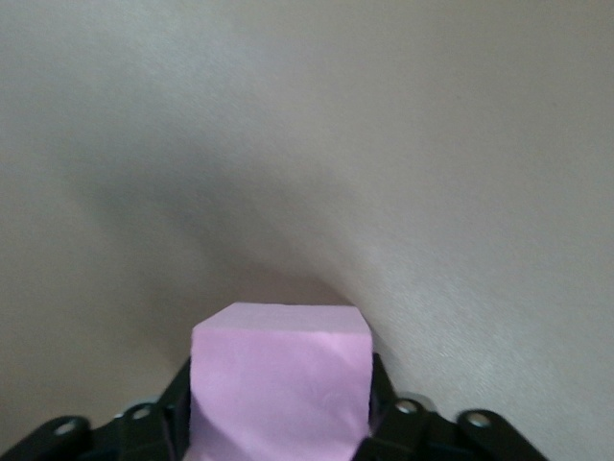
Q: camera to the pink block located at column 279, row 378 distance pls
Options: 0.19 metres | 0.31 metres | 0.50 metres | 0.12 metres
A: 0.12 metres
Q: camera to the surface at column 190, row 184 distance pls
Options: 0.58 metres | 0.33 metres | 0.19 metres | 1.01 metres
A: 0.19 metres
Q: camera to the surface at column 334, row 78 distance pls
Options: 0.11 metres | 0.30 metres | 0.19 metres
A: 0.19 metres
Q: camera to the surface at column 539, row 225 distance pls
Options: 0.18 metres | 0.26 metres
A: 0.18 metres
Q: camera to the surface at column 37, row 145 distance pls
Options: 0.39 metres | 0.19 metres
A: 0.19 metres
Q: camera to the surface at column 527, row 212 distance pls
Options: 0.18 metres | 0.38 metres
A: 0.18 metres
